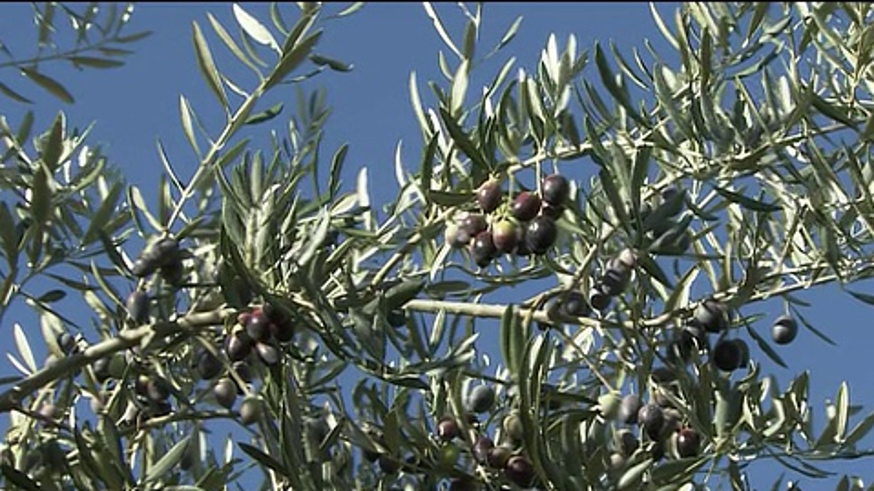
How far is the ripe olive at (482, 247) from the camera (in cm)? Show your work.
Opposite edges: (483, 231), (483, 268)
Actual span ≈ 5.2 cm
Span in the image = 268 - 231 = 37 px
Focal length ≈ 1780 px
Distance = focal length · actual span / span in the image = 1780 · 5.2 / 37 = 250.2 cm
